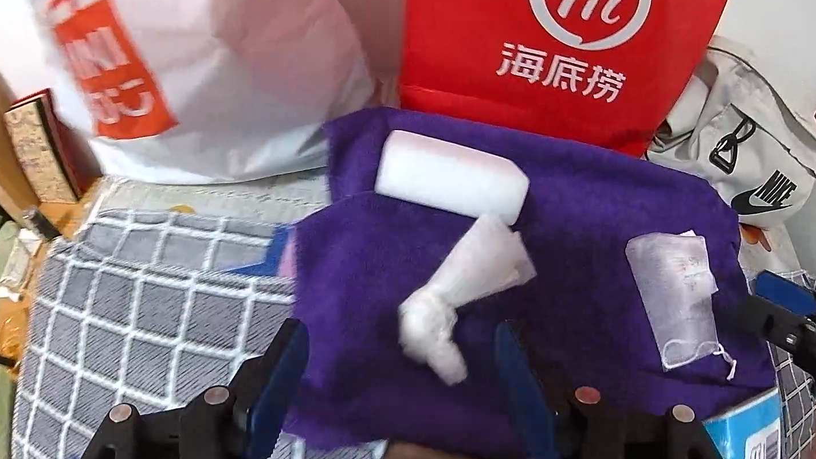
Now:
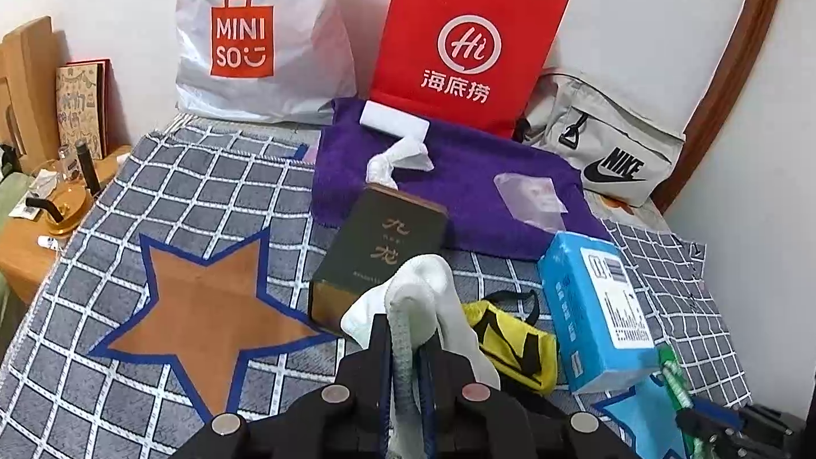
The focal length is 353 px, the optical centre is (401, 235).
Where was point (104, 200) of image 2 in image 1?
[25, 382]
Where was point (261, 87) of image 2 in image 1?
[169, 146]
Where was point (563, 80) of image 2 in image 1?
[726, 62]
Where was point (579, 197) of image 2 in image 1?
[735, 265]
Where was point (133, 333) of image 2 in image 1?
out of view
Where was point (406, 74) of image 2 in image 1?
[465, 54]
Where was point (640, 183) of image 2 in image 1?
[785, 209]
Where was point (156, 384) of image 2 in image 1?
out of view
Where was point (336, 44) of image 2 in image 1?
[301, 18]
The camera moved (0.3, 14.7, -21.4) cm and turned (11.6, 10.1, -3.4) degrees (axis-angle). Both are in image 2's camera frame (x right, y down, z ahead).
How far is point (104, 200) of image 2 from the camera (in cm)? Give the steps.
Same point in image 1: (25, 382)
Lens distortion: too large to triangulate
Estimated depth ≈ 26.7 cm
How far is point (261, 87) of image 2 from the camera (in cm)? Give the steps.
Same point in image 1: (169, 146)
Lens distortion: too large to triangulate
Estimated depth ≈ 36.9 cm
